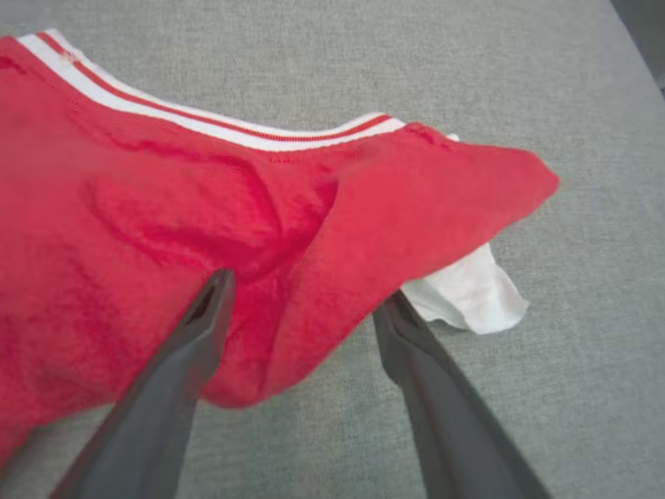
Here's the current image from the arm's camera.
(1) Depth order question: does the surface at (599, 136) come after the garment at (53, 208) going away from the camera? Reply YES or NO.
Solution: YES
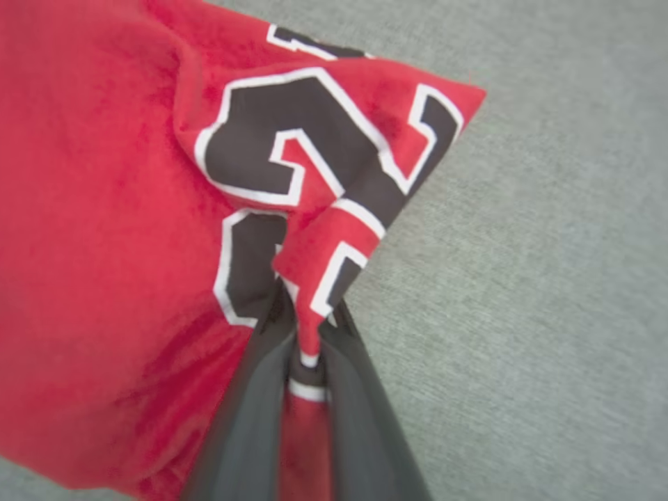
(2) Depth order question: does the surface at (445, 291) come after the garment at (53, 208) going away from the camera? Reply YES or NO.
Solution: YES
